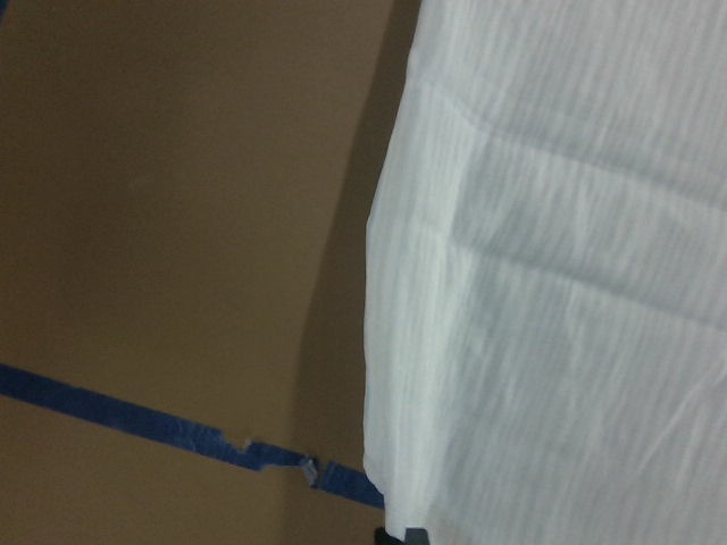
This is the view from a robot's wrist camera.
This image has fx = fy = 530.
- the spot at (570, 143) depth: 0.185m
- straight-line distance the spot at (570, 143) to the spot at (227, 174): 0.120m
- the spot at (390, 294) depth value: 0.174m
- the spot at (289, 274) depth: 0.180m
